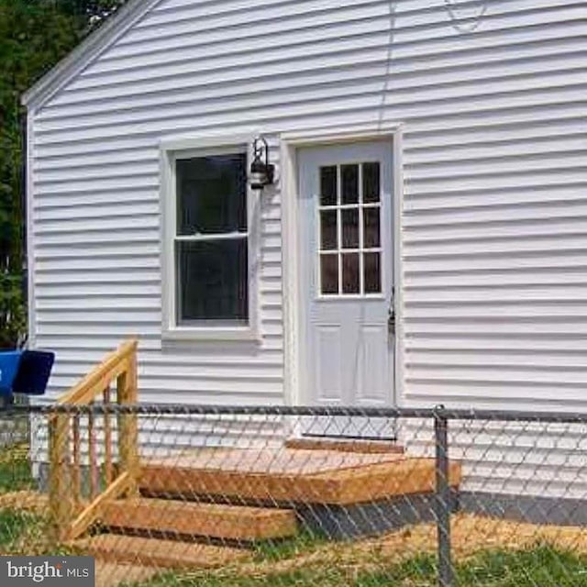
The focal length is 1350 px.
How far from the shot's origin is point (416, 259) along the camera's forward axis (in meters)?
9.48

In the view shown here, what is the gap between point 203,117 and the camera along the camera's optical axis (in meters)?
10.8

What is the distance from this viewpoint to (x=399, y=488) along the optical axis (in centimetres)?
867

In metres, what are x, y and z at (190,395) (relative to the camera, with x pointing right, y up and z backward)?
(-0.83, -0.82, -10.86)

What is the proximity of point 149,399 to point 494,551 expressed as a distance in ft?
13.8

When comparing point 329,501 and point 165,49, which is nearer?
point 329,501

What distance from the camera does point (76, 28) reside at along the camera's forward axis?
29031 millimetres

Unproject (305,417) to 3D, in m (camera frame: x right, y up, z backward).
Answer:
(0.09, -0.92, -10.03)

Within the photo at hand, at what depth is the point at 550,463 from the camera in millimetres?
8766

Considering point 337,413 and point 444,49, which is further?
point 444,49

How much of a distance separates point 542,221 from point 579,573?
266cm

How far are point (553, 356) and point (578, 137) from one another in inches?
56.2

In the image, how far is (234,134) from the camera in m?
10.6

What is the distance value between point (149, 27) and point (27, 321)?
303 centimetres

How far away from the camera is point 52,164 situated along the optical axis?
11938mm

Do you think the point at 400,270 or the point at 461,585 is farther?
the point at 400,270

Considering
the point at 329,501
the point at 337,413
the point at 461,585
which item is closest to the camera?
the point at 337,413

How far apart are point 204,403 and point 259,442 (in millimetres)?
732

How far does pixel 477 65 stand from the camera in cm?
920

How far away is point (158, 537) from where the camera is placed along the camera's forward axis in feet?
27.9

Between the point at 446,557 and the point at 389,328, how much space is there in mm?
4345

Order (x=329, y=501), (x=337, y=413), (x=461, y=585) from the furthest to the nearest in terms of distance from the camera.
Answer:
(x=329, y=501), (x=461, y=585), (x=337, y=413)

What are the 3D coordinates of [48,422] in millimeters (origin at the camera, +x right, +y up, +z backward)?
(-1658, -871, -9156)
